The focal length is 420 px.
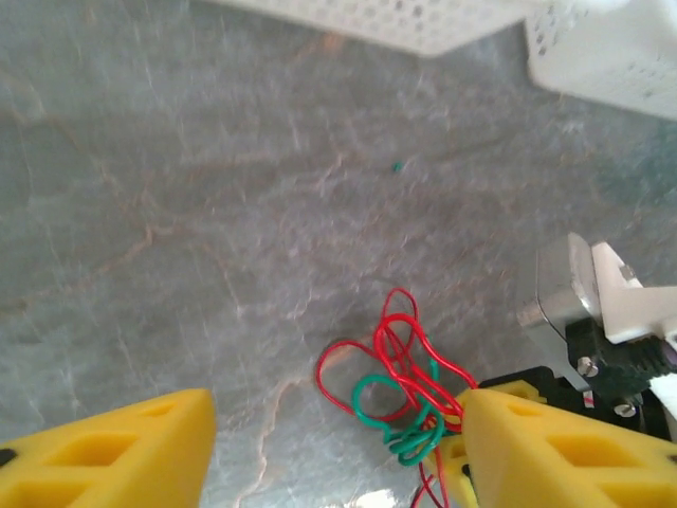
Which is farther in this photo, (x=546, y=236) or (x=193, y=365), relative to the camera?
(x=546, y=236)

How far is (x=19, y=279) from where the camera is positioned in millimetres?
162

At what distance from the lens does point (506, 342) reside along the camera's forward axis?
0.849 feet

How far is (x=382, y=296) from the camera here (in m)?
0.23

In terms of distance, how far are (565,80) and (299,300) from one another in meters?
0.24

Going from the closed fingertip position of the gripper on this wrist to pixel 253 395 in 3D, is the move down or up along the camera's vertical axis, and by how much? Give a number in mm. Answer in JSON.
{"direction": "down", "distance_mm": 30}

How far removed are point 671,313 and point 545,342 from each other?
3.4 cm

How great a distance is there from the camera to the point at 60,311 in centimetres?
16.6

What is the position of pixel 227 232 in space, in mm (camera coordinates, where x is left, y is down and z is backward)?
(50, -11, -199)

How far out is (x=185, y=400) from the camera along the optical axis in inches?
3.26

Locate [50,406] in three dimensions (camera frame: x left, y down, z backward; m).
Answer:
(0.110, 0.059, -0.160)

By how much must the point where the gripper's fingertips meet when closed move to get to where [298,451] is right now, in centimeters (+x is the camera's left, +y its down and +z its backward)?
(1.8, 5.8, -10.2)

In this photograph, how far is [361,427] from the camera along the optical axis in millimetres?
210

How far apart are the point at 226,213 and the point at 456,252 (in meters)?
0.14

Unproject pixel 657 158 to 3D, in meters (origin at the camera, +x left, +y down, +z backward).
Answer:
(-0.286, -0.085, -0.364)

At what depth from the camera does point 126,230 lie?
0.18 meters

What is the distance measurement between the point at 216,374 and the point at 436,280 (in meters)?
0.13

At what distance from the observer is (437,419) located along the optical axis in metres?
0.19

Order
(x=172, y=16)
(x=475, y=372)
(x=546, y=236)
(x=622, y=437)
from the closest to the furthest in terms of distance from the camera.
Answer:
(x=622, y=437)
(x=172, y=16)
(x=475, y=372)
(x=546, y=236)

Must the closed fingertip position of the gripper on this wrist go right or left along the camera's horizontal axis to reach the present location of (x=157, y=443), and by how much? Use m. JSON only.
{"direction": "left", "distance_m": 0.030}

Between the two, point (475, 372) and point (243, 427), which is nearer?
point (243, 427)

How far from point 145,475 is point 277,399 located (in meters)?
0.14

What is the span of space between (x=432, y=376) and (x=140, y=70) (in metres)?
0.21

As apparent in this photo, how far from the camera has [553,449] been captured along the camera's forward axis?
6.6cm

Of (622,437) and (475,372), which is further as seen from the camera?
(475,372)

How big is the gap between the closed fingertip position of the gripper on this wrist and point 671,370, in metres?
0.09

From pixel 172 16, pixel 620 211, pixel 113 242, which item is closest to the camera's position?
pixel 113 242
